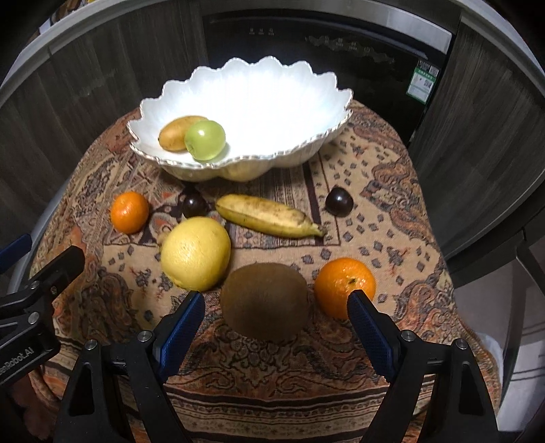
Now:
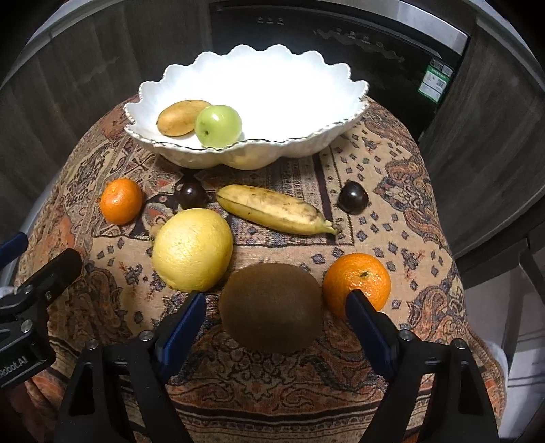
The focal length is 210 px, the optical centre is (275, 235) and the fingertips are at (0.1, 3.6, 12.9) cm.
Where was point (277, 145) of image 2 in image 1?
[266, 159]
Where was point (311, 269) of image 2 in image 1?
[301, 268]
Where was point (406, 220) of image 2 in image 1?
[391, 220]
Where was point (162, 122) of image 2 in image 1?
[163, 139]
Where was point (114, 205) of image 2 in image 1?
[124, 216]
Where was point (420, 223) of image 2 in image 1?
[405, 221]
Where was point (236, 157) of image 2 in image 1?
[231, 171]
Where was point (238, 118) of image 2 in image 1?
[223, 132]
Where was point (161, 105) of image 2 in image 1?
[162, 122]
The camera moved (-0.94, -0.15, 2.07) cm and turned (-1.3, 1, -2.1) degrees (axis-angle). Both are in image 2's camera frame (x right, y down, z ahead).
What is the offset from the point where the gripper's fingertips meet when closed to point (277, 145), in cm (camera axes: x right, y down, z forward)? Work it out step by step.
In image 1: (266, 159)
Lens distortion: too large to triangulate
Estimated depth ≈ 13.6 cm
Right of the camera ≈ 0.2 cm
Down from the camera ≈ -6.2 cm
From the fingertips = (right, down, depth) - fingertips = (0.2, -6.2, 13.6) - (0.1, 3.6, 12.9) = (0.1, -9.8, 0.7) cm
Would closing now pinch that exact spot? no
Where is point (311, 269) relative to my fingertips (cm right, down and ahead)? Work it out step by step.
In image 1: (301, 268)
Lens distortion: small
With the camera's turn undone = (301, 268) rotated by (1.3, -1, 2.1) degrees = (296, 264)
Parallax in x = 296 - 311 = -15 px
Pixels from centre = 296 - 275 = 21 px
Depth = (focal length × move right - pixels from centre × move ahead) / parallax = (210 × (-0.94) - 21 × 2.07) / (-15) = (-197.4 - 43.47) / (-15) = -240.87 / (-15) = 16.1 cm
Right of the camera = (x - centre x) × depth / focal length = (311 - 275) × 16.1 / 210 = 2.8 cm
Down from the camera = (y - centre y) × depth / focal length = (269 - 235) × 16.1 / 210 = 2.6 cm
From the fingertips = (right, down, depth) - fingertips = (2.8, 2.6, 16.1) - (0.1, 3.6, 12.9) = (2.7, -1.0, 3.2) cm
Would closing now pinch that exact spot? no
